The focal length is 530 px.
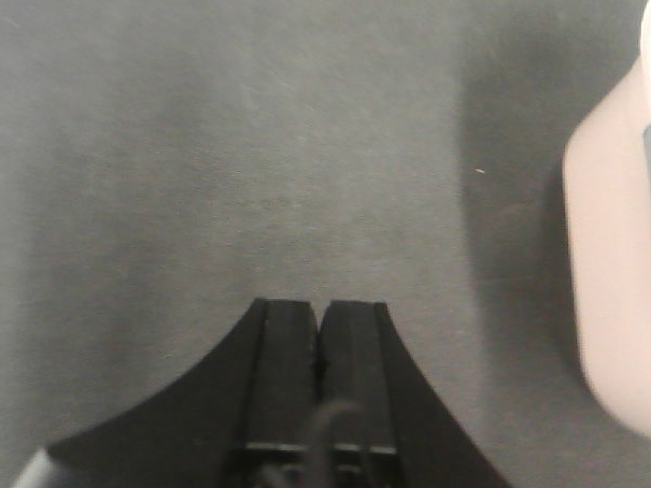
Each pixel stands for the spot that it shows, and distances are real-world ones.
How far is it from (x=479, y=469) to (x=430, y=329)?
0.246 metres

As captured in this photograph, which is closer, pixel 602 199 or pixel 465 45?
pixel 602 199

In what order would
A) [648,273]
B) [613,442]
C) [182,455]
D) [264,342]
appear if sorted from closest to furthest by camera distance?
[182,455]
[264,342]
[648,273]
[613,442]

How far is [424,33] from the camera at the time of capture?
0.369 metres

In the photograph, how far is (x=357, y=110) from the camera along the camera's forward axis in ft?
1.143

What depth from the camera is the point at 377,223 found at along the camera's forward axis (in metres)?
0.328

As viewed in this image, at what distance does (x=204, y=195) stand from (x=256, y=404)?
0.856 feet

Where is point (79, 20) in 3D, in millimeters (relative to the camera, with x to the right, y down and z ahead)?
(-170, -154, 357)

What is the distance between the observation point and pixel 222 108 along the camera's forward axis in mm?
343

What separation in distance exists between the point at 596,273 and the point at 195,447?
0.261 metres

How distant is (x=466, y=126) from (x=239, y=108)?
0.490 ft

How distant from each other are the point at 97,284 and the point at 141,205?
53 mm

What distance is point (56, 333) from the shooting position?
0.302 meters

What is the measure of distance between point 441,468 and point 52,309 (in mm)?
293

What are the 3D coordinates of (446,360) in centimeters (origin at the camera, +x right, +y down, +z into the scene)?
(6.8, 6.6, 30.8)

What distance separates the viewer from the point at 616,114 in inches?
10.29

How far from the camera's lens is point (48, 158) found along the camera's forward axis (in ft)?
1.085

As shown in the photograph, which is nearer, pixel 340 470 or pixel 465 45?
pixel 340 470

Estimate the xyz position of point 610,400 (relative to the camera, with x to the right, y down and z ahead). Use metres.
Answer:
(0.148, 0.081, 0.285)

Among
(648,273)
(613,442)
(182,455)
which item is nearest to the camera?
(182,455)

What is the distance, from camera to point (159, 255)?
0.315m

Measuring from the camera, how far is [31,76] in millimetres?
344

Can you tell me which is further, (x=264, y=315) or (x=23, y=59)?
(x=23, y=59)
